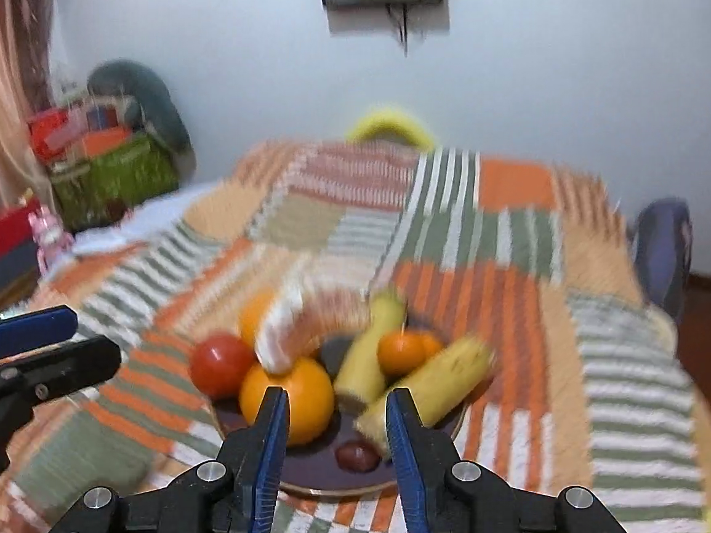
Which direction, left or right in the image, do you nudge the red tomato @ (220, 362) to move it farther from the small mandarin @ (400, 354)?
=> Left.
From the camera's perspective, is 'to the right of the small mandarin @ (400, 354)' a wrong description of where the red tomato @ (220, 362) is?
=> Yes.
